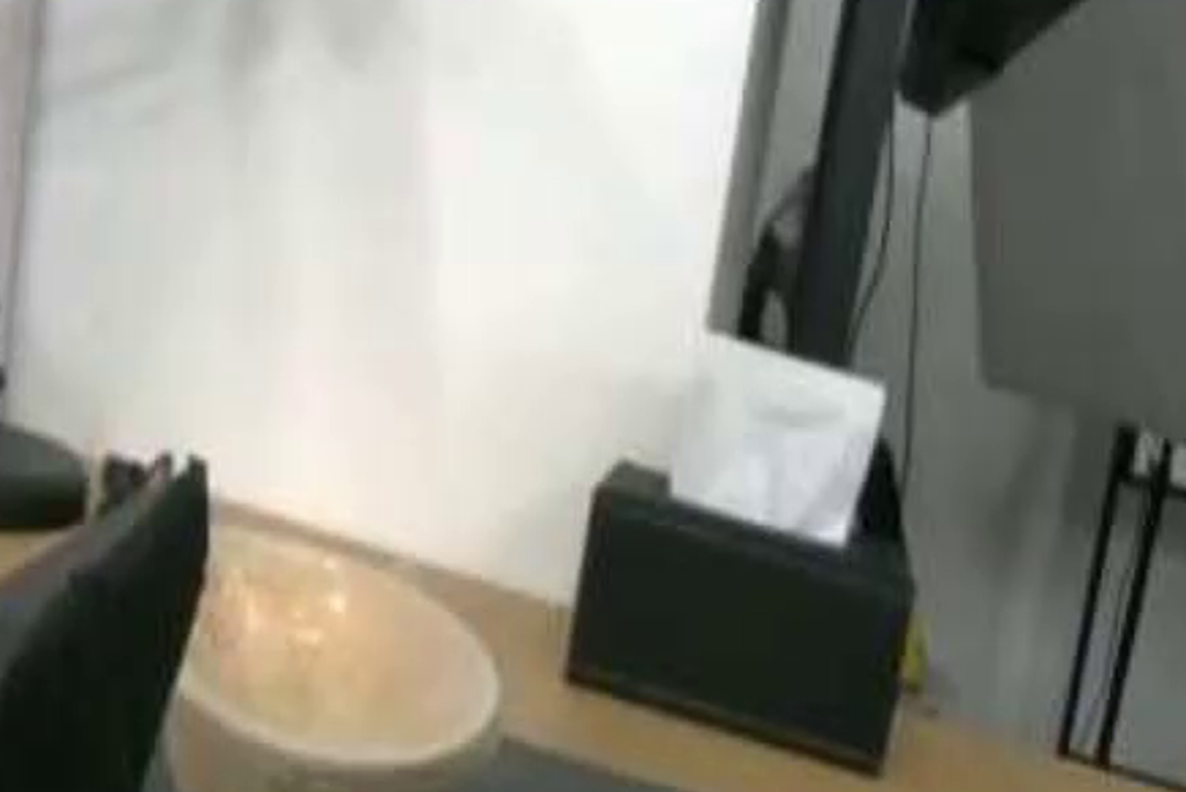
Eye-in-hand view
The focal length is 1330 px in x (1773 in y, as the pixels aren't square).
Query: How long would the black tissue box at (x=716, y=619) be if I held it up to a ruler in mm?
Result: 190
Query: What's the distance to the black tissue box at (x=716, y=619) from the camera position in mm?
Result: 781
